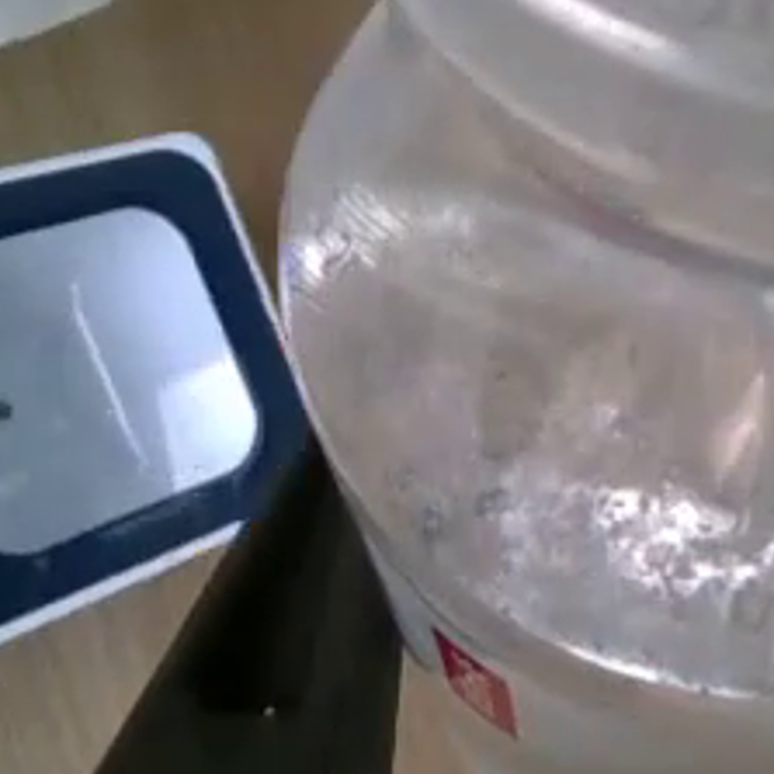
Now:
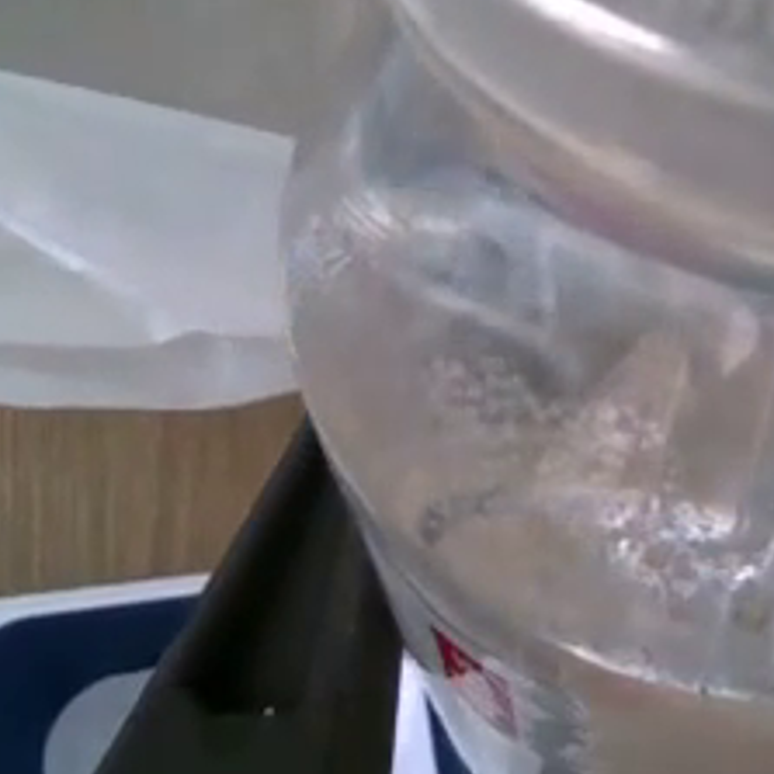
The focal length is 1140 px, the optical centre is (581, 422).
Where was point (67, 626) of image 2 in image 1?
out of view
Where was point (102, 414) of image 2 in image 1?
out of view
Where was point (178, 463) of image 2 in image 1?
out of view
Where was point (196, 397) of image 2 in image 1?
out of view
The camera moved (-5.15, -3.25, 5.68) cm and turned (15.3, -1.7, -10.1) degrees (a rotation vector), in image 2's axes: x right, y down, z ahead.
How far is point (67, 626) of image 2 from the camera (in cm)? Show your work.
Same point in image 1: out of view, so can't triangulate
Depth by eye ≈ 17.2 cm
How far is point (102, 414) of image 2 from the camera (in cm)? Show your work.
Same point in image 1: out of view, so can't triangulate
Depth by eye ≈ 24.2 cm
